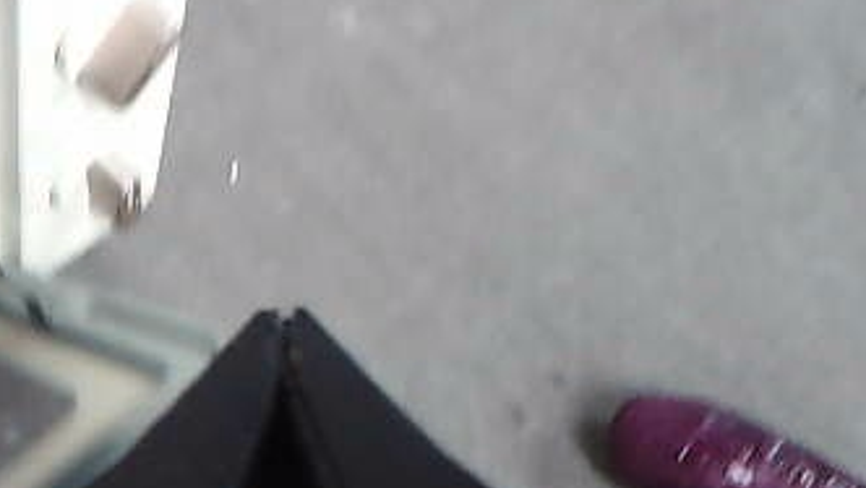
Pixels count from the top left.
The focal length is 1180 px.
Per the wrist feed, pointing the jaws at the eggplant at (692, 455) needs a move down.
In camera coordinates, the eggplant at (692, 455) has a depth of 44.7 cm.
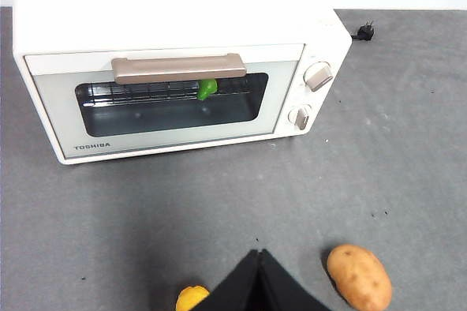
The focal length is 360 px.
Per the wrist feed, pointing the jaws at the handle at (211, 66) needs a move up.
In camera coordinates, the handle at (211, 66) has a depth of 37.8 cm.
